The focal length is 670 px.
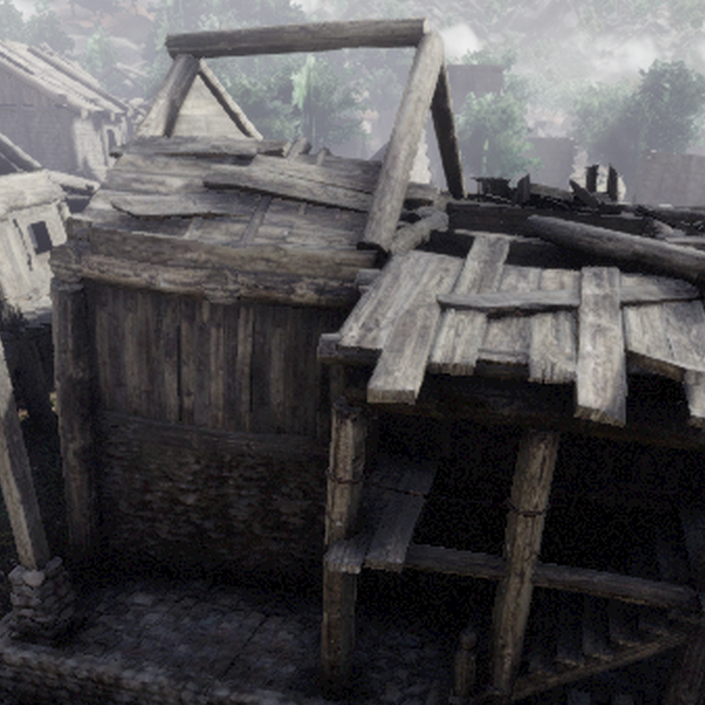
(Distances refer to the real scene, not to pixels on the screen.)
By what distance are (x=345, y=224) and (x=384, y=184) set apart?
807 millimetres

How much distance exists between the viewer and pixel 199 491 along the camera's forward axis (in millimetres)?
11422

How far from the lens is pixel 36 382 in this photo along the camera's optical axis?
17.6 metres

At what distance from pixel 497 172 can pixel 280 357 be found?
38.8 metres

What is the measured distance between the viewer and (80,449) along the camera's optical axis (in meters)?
11.6

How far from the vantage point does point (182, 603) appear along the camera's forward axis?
1139cm

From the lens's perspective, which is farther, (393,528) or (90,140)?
(90,140)

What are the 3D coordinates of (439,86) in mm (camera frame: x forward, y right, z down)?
(13398, 1727, -4909)

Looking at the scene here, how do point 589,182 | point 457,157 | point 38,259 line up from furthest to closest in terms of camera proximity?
point 38,259
point 589,182
point 457,157

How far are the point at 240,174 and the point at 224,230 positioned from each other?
1025 mm

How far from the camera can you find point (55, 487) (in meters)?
15.7

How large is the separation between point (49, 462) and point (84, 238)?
742 centimetres

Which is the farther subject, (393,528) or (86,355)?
(86,355)

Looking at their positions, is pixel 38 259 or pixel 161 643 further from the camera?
pixel 38 259

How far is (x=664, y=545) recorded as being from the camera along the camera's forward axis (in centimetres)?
851

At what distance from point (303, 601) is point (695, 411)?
7.80 m

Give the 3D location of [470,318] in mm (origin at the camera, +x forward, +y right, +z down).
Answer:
(7598, 1362, -362)

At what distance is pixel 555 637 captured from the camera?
840 centimetres

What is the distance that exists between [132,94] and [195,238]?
63.8 metres

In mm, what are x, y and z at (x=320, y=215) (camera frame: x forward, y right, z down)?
(10470, -409, -1948)

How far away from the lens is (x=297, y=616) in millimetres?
10912

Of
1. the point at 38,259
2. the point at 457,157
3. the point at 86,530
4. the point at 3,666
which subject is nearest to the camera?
the point at 3,666

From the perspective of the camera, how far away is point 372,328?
7.60 metres
